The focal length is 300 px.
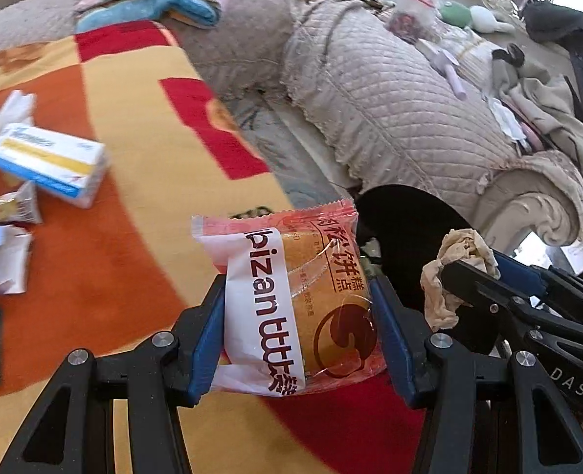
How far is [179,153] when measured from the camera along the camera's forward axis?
0.723ft

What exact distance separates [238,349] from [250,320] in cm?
1.2

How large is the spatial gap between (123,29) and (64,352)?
0.432m

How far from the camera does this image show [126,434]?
11.6 centimetres

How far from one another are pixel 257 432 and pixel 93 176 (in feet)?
0.604

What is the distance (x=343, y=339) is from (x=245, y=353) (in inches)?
1.39

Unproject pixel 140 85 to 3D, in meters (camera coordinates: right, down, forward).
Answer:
(-0.160, -0.154, 0.257)

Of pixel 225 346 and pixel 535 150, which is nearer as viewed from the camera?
pixel 225 346

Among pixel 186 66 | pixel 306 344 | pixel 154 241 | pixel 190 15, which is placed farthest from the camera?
pixel 190 15

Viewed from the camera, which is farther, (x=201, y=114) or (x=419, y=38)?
(x=419, y=38)

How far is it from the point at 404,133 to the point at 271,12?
659 mm

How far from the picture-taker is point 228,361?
0.342ft

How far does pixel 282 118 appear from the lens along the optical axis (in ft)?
3.550

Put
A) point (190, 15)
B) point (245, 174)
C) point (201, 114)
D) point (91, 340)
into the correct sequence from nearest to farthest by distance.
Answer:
1. point (91, 340)
2. point (245, 174)
3. point (201, 114)
4. point (190, 15)

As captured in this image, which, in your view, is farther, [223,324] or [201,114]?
[201,114]

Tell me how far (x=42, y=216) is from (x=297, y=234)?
7.35 inches

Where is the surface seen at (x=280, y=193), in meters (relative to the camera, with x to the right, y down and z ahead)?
(-0.009, -0.034, 0.237)

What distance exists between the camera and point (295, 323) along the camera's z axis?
103 millimetres

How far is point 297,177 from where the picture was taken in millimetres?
943

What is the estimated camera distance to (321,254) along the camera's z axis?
0.370ft

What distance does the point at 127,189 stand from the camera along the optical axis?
0.190 m

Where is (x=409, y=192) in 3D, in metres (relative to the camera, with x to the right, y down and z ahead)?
(0.128, -0.047, 0.306)

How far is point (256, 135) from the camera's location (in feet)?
3.261
